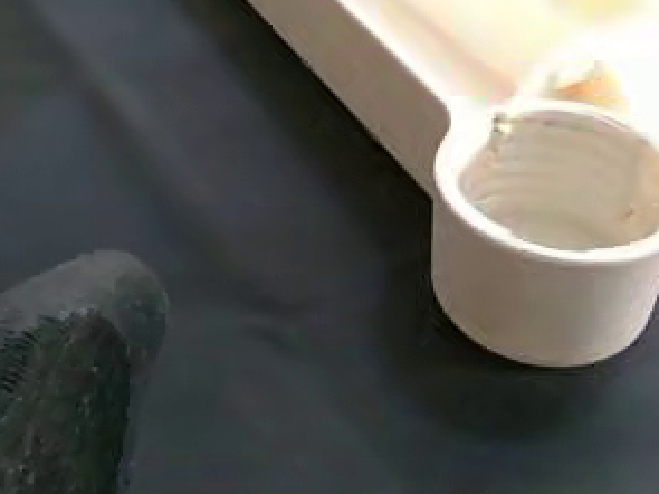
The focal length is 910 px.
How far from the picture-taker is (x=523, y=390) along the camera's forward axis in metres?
0.203

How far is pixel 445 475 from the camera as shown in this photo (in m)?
0.188

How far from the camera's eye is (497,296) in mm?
188

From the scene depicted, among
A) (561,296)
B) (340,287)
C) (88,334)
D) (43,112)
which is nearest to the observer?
(88,334)

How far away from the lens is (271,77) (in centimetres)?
29.3

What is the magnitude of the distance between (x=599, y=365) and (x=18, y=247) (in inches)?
5.77

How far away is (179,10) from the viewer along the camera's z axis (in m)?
0.325

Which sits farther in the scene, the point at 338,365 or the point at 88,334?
the point at 338,365

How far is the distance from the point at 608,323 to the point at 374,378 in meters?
0.053

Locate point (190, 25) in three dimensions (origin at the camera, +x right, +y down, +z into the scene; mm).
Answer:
(-48, -77, 317)

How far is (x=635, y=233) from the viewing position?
0.197 meters

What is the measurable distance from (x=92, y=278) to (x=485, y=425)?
12.6 centimetres

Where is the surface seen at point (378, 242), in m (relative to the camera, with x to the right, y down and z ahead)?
(0.013, -0.001, 0.238)

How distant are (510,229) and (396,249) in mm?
34

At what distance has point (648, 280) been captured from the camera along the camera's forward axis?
184 millimetres

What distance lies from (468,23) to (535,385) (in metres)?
0.130

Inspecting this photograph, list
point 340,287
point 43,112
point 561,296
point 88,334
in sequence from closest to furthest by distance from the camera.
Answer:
point 88,334
point 561,296
point 340,287
point 43,112

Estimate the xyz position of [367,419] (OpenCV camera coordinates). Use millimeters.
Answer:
(8, 36, 198)

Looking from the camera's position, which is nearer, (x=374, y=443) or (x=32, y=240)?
(x=374, y=443)

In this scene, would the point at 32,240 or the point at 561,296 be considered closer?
the point at 561,296

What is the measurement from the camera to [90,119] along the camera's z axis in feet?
0.912

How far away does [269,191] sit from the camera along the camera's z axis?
25.3 cm

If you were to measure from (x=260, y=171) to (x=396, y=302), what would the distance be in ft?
0.203
